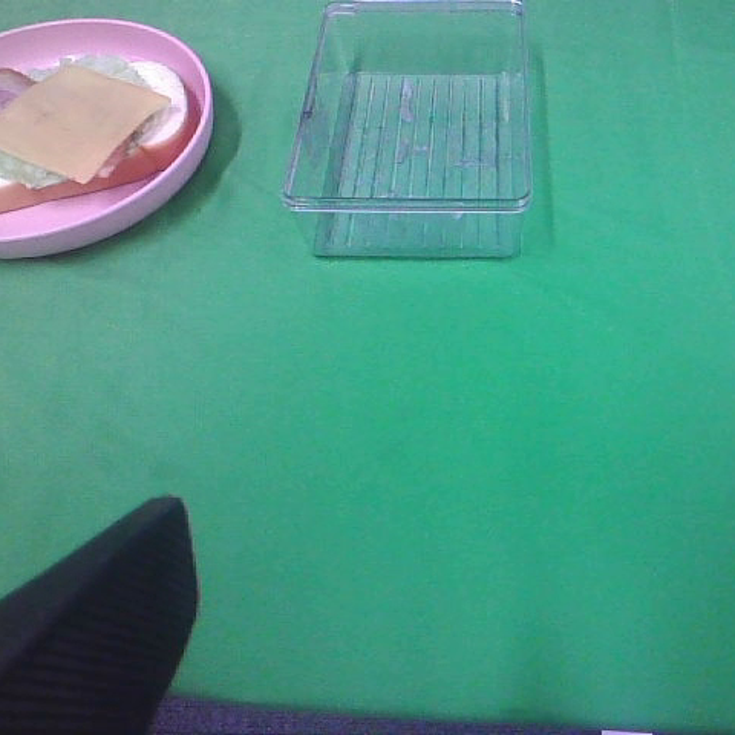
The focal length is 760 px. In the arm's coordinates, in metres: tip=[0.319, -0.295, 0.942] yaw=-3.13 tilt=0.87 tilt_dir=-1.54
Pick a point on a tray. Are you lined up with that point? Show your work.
Tray: at (409, 138)
Where the gripper would land if lowered straight down: (459, 677)
Offset right in the picture ≈ -0.032 m
Offset up in the picture ≈ 0.326 m
Picture right, in the arm's axes = (cos(yaw), sin(yaw)) = (cos(-3.13), sin(-3.13)) = (-1.000, -0.012)
Picture up, in the arm's axes = (-sin(yaw), cos(yaw)) = (0.012, -1.000)
Move = offset right × picture right + offset up × picture up = -0.032 × (-1.000, -0.012) + 0.326 × (0.012, -1.000) = (0.036, -0.326) m
Target = tip + move = (0.319, -0.295) + (0.036, -0.326) = (0.355, -0.621) m
Distance to move = √(0.036² + (-0.326)²) = 0.328 m
Lined up (within 0.02 m)? 0.328 ≥ 0.02, so no
